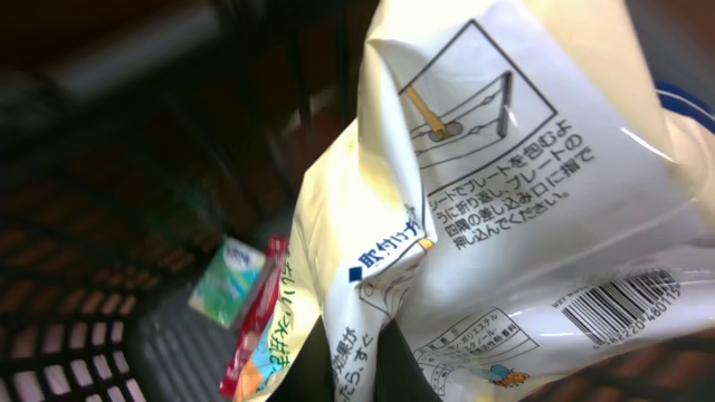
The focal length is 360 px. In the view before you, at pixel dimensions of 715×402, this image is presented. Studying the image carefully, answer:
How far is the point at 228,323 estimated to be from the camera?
334 millimetres

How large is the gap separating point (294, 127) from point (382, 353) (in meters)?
0.243

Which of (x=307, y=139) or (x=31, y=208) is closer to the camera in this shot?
(x=31, y=208)

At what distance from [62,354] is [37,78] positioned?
22.4 centimetres

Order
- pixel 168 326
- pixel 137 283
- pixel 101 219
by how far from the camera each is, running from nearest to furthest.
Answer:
pixel 101 219
pixel 137 283
pixel 168 326

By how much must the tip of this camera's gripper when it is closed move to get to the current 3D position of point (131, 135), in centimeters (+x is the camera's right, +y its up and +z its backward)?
(-12.3, 7.0, -10.1)

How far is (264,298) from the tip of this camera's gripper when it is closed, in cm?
29.1

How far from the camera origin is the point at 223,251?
359 millimetres

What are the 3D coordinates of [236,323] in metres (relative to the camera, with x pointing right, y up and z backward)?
(-0.115, -0.114, -0.342)

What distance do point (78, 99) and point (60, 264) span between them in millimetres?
142

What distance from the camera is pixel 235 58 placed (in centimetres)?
19.8

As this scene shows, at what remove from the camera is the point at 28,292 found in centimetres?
24.1

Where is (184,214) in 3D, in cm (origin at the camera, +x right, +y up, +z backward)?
(-14.0, -1.0, -29.3)

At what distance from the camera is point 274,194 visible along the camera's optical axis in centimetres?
36.5

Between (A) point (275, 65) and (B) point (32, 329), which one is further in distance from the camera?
(B) point (32, 329)

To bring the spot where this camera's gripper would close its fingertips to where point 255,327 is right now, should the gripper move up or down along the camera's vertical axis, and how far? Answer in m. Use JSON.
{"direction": "down", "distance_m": 0.090}

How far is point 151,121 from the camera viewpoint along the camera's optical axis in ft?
0.644

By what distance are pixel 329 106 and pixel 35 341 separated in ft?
0.899

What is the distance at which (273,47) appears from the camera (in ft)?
0.686

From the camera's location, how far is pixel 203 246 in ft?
1.181

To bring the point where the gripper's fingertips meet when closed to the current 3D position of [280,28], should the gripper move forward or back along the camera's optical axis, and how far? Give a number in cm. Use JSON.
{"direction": "forward", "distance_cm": 10.7}

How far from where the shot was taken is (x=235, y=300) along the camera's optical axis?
34.0cm

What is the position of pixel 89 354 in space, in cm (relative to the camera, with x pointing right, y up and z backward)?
(-22.3, -12.7, -29.9)

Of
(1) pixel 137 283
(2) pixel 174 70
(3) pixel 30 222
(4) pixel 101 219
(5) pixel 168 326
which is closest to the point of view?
(2) pixel 174 70

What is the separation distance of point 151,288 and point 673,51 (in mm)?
602

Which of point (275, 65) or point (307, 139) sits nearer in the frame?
point (275, 65)

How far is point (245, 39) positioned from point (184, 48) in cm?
3.2
